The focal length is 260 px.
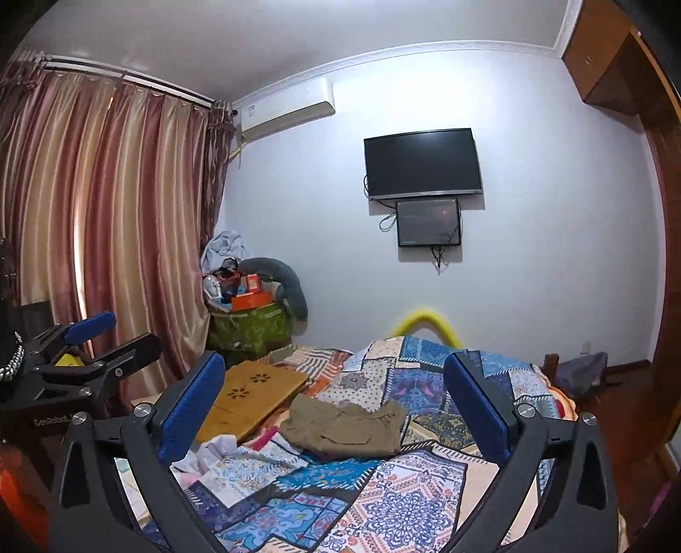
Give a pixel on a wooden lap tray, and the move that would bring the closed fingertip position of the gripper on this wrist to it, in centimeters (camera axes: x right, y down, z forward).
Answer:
(251,397), offset (-27.5, 35.7, 67.0)

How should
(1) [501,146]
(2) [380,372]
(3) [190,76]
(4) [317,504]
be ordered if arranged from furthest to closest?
(3) [190,76]
(1) [501,146]
(2) [380,372]
(4) [317,504]

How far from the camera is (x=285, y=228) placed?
6.420ft

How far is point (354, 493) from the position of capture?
323 millimetres

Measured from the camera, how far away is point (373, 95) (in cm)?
153.9

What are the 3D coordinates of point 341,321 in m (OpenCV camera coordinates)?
(0.069, 0.284, 1.855)

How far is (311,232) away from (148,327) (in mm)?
1304

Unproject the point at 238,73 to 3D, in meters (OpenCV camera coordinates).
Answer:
(-0.779, -1.744, 1.578)

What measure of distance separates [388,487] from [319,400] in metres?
0.45

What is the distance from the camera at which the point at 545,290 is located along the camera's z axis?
1260 mm

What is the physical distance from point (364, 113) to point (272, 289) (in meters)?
1.42

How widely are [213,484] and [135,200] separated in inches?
67.79

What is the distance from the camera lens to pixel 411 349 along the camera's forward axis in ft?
2.99

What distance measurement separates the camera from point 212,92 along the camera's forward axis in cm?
175.6

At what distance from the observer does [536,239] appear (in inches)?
49.42

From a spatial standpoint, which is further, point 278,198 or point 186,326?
point 278,198

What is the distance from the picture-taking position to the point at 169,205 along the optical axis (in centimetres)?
159.7

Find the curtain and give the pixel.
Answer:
(106, 221)

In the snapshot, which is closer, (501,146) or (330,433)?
(330,433)
